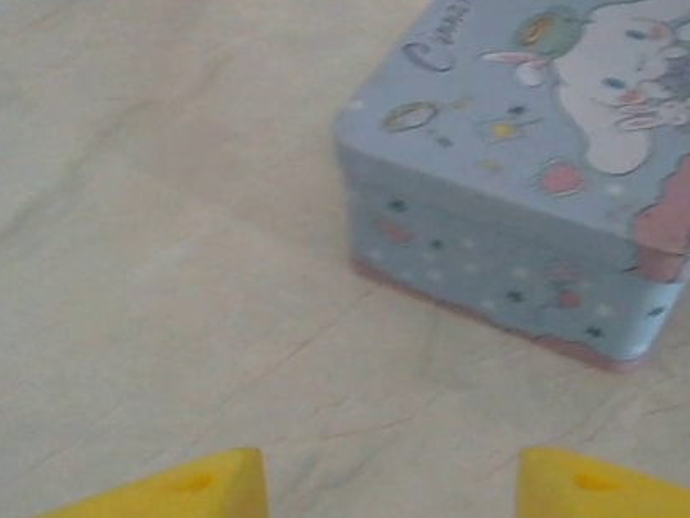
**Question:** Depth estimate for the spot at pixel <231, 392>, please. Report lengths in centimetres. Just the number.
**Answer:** 25.2

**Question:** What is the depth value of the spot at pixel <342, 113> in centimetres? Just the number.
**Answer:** 23.3

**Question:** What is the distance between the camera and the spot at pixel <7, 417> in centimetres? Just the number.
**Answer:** 25.3

